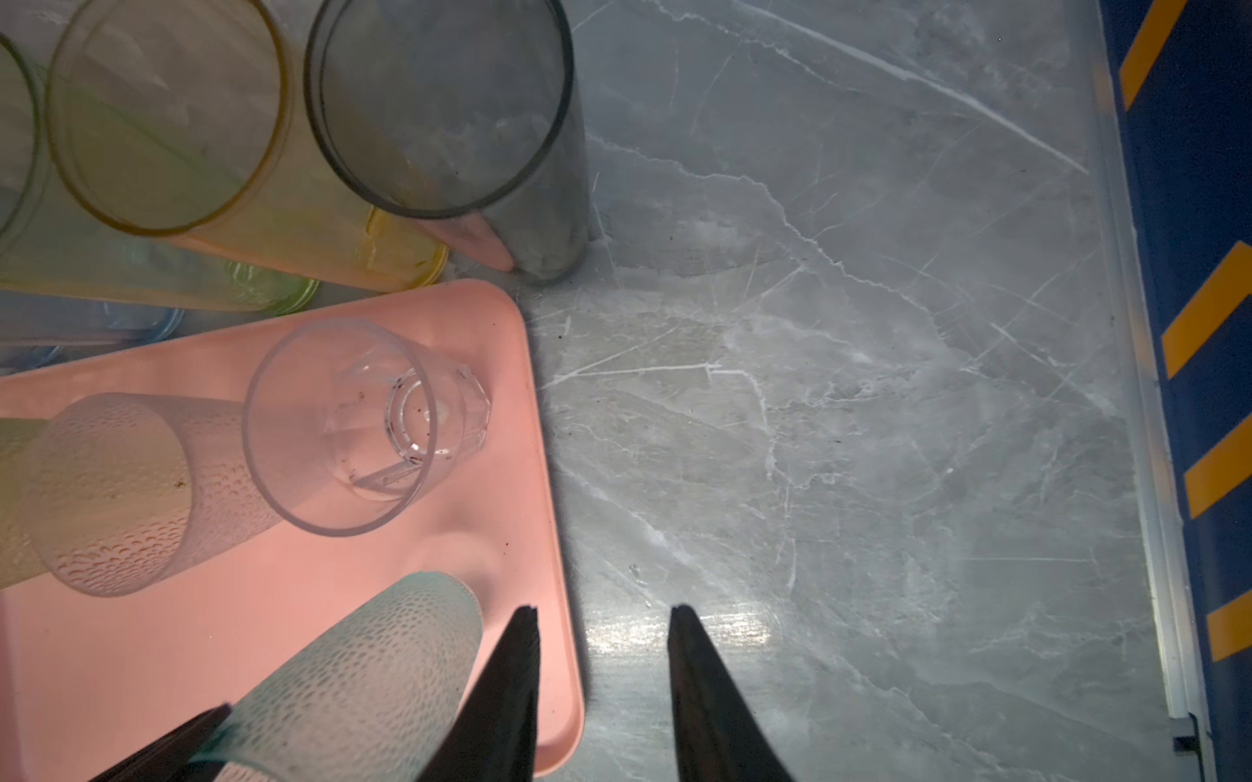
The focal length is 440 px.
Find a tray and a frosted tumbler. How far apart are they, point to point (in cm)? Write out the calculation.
Tray: pixel (111, 666), depth ≈ 28.2 cm
Frosted tumbler: pixel (141, 498), depth ≈ 17.8 cm
Offset across the image ≈ 18.2 cm
Depth offset = 28.2 − 17.8 = 10.4 cm
Total distance = √(offset across the image² + depth offset²) = √(18.2² + 10.4²) = 21.0 cm
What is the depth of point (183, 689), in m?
0.278
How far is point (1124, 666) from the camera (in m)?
0.239
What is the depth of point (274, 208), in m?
0.147
